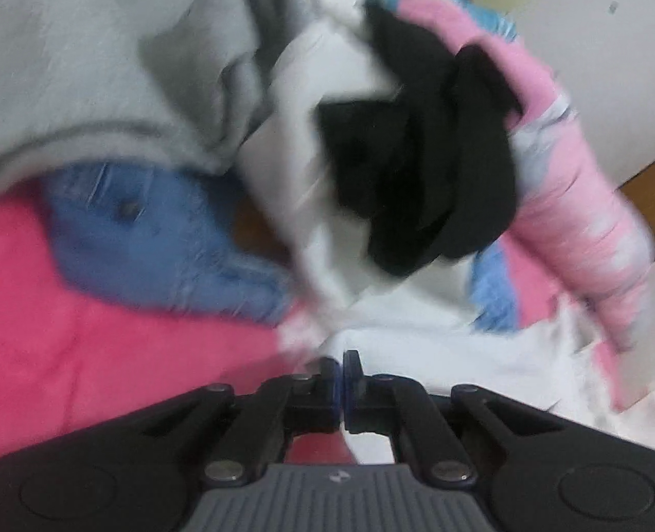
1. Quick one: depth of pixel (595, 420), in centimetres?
58.6 cm.
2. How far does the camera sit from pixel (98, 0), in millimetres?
143 mm.
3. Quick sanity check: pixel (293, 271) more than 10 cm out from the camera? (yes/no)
Yes.
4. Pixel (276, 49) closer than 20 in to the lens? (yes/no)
Yes.
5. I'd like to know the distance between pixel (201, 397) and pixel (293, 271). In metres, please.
0.154 m.
